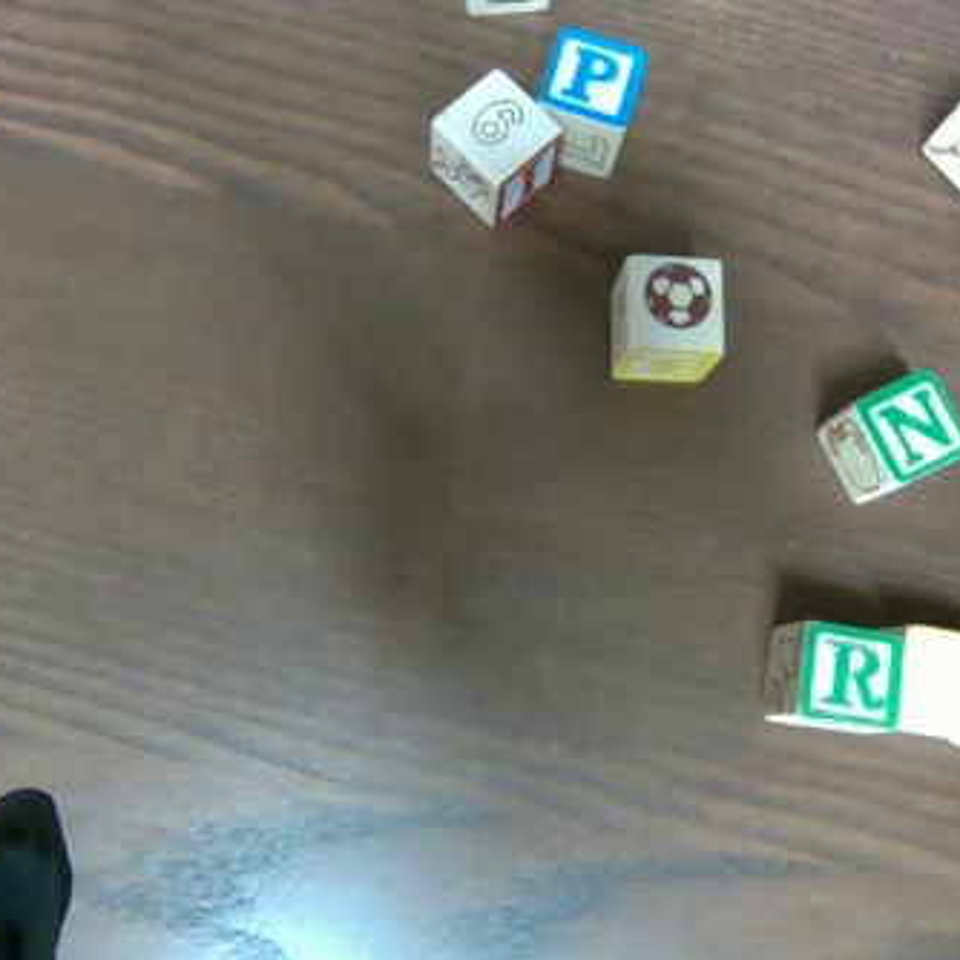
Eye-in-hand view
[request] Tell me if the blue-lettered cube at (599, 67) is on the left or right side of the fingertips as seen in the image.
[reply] right
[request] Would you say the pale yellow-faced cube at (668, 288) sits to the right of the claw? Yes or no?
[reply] yes
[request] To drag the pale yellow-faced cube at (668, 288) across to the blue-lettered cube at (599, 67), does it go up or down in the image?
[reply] up
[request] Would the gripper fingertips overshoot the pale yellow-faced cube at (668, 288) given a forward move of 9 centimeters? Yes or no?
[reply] no
